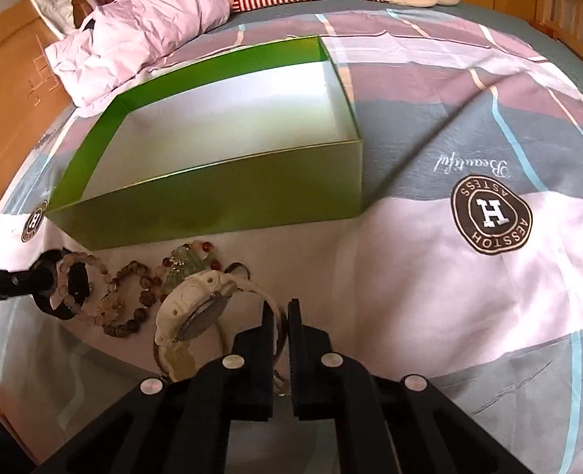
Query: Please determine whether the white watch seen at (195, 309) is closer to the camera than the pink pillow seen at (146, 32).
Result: yes
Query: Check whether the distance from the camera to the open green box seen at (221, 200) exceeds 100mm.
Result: yes
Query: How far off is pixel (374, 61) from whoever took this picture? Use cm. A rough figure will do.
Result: 33cm
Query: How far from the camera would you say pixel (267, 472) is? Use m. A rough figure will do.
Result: 0.12m
